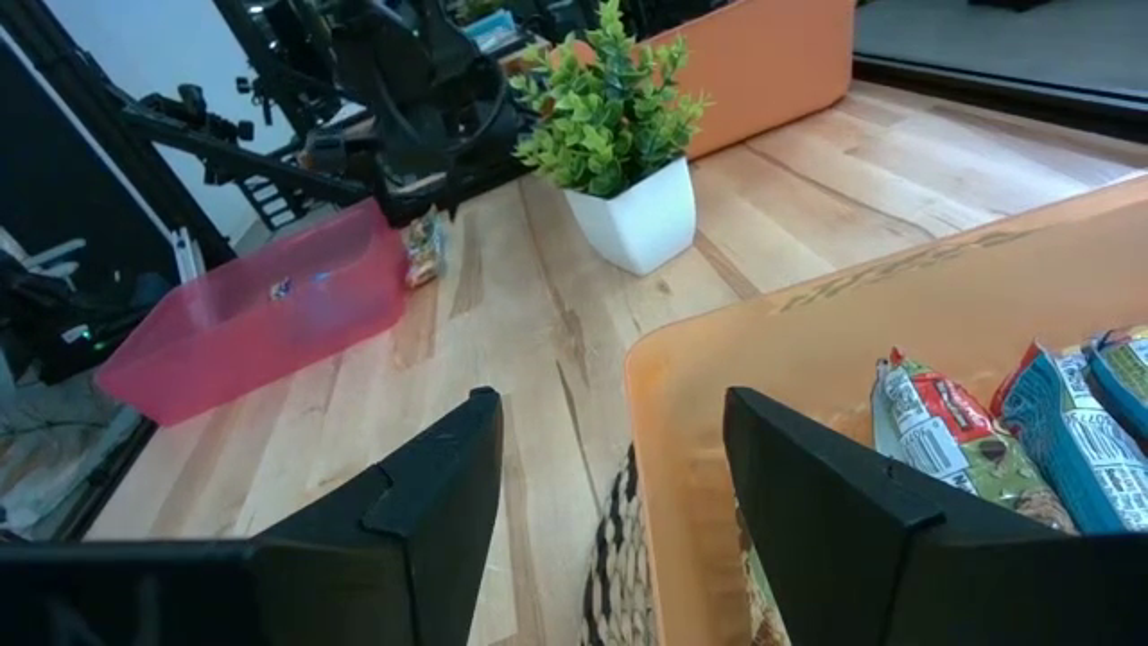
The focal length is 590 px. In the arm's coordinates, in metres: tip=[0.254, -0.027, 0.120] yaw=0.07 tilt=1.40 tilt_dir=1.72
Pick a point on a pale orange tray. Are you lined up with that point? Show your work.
Pale orange tray: pixel (1043, 275)
Going straight down, the gripper lands: below the picture
Offset right in the picture: about 0.141 m
Offset up in the picture: about 0.108 m
Picture right, in the arm's axes = (cos(yaw), sin(yaw)) = (cos(0.07), sin(0.07)) = (0.998, 0.070)
Picture up, in the arm's axes = (-sin(yaw), cos(yaw)) = (-0.070, 0.998)
Move = offset right * picture right + offset up * picture up = 0.141 * (0.998, 0.070) + 0.108 * (-0.070, 0.998) = (0.133, 0.118) m
Target = tip + move = (0.254, -0.027) + (0.133, 0.118) = (0.387, 0.091) m
Length of the move = sqrt(0.133^2 + 0.118^2) = 0.178 m
Lined up (within 0.02 m)? 0.178 >= 0.02, so no
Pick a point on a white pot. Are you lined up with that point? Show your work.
White pot: pixel (639, 225)
Going straight down, the gripper lands: below the picture
Offset right in the picture: about 0.000 m
Offset up in the picture: about 0.278 m
Picture right, in the arm's axes = (cos(yaw), sin(yaw)) = (cos(0.07), sin(0.07)) = (0.998, 0.070)
Picture up, in the arm's axes = (-sin(yaw), cos(yaw)) = (-0.070, 0.998)
Move = offset right * picture right + offset up * picture up = 0.000 * (0.998, 0.070) + 0.278 * (-0.070, 0.998) = (-0.019, 0.277) m
Target = tip + move = (0.254, -0.027) + (-0.019, 0.277) = (0.235, 0.250) m
Length of the move = sqrt((-0.019)^2 + 0.277^2) = 0.278 m
Lined up (within 0.02 m)? 0.278 >= 0.02, so no
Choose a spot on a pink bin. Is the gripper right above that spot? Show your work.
Pink bin: pixel (305, 296)
Going straight down, the gripper lands: below the picture
Offset right in the picture: about -0.271 m
Offset up in the picture: about 0.325 m
Picture right, in the arm's axes = (cos(yaw), sin(yaw)) = (cos(0.07), sin(0.07)) = (0.998, 0.070)
Picture up, in the arm's axes = (-sin(yaw), cos(yaw)) = (-0.070, 0.998)
Move = offset right * picture right + offset up * picture up = -0.271 * (0.998, 0.070) + 0.325 * (-0.070, 0.998) = (-0.293, 0.305) m
Target = tip + move = (0.254, -0.027) + (-0.293, 0.305) = (-0.039, 0.278) m
Length of the move = sqrt((-0.293)^2 + 0.305^2) = 0.423 m
Lined up (within 0.02 m)? 0.423 >= 0.02, so no
